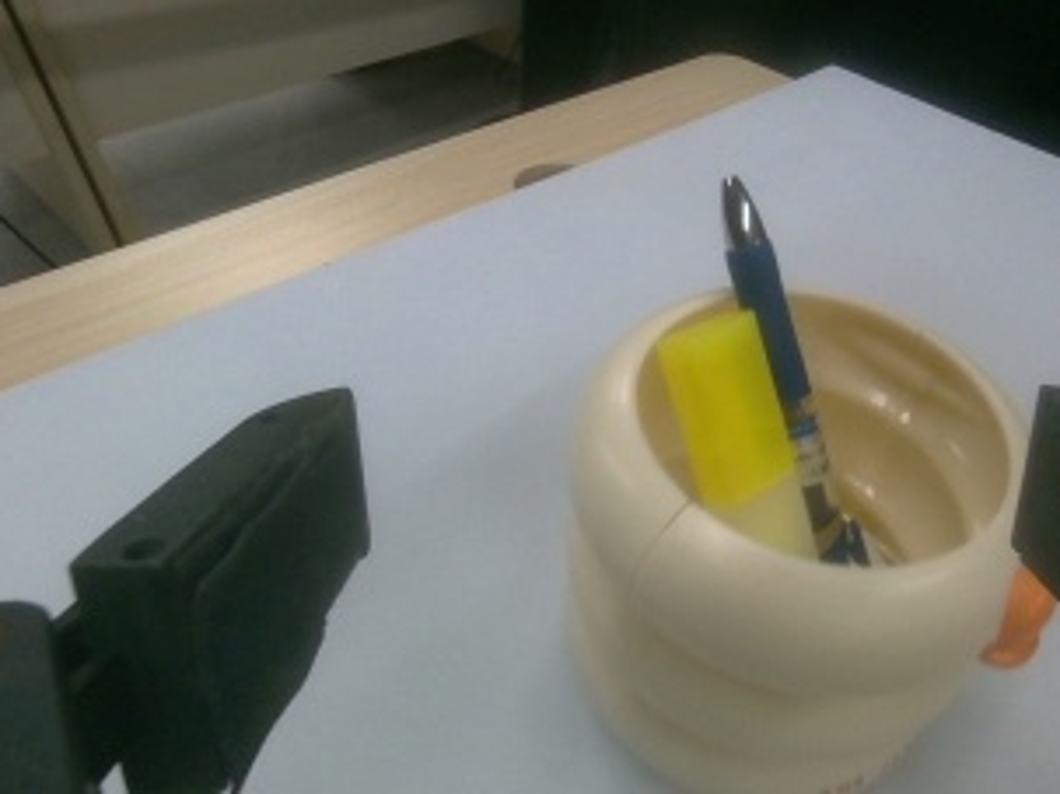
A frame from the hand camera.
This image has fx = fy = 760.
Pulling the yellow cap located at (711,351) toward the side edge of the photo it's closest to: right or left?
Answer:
right
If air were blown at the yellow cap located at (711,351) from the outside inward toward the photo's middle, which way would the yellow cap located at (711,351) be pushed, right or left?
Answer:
left
